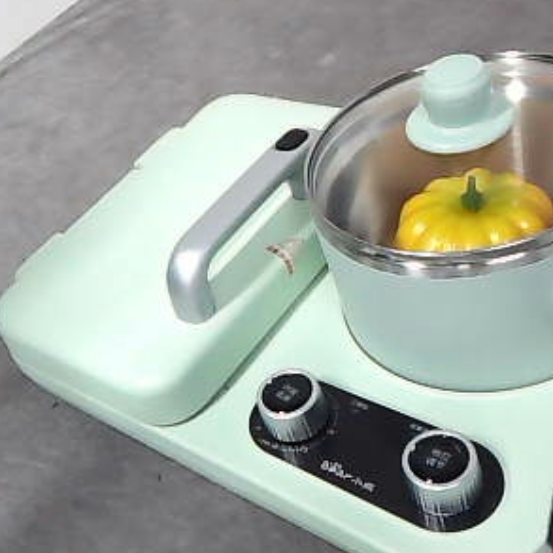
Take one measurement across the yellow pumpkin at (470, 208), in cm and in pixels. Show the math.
True size ≈ 7.2 cm
Endpoints: (400, 222), (545, 195)
Size in pixels = √((545 − 400)² + (222 − 195)²) = 147 px
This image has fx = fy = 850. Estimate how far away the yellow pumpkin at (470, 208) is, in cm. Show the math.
Distance = focal length × true size / size in pixels = 850 × 7.2 / 147 = 41.6 cm
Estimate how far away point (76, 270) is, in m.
0.528
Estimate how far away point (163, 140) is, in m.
0.616
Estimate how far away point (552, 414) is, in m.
0.397
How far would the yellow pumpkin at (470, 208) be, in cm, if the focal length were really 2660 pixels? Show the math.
Distance = focal length × true size / size in pixels = 2660 × 7.2 / 147 = 130.3 cm
